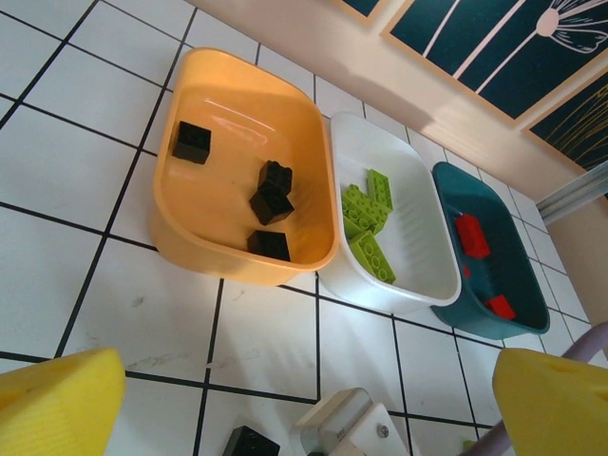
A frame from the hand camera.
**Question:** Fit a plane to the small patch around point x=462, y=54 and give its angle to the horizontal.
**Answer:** 89°

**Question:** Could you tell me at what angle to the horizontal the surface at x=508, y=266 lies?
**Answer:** 85°

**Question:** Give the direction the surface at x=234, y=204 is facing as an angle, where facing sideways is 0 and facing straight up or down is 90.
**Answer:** 89°

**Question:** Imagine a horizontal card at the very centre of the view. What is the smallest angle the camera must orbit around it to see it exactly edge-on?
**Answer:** 44°

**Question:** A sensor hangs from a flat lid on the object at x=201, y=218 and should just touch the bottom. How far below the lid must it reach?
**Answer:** 2.4 in

